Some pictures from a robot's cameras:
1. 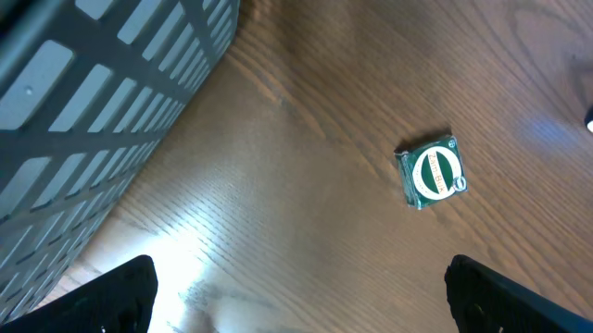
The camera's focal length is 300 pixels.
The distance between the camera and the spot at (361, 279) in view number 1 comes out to 34.0 cm.
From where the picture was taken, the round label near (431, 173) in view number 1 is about 31.7 cm away.
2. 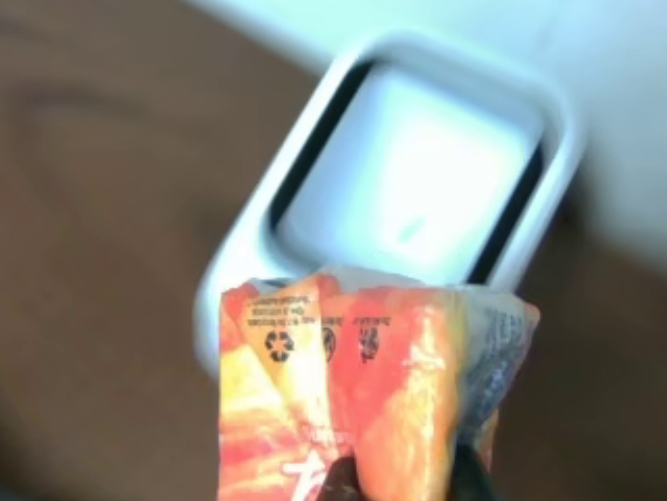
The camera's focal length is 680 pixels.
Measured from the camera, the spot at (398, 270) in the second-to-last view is 34.5 cm away.
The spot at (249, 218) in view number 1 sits 31.8 cm from the camera.
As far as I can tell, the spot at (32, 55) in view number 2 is 34.2 cm from the camera.
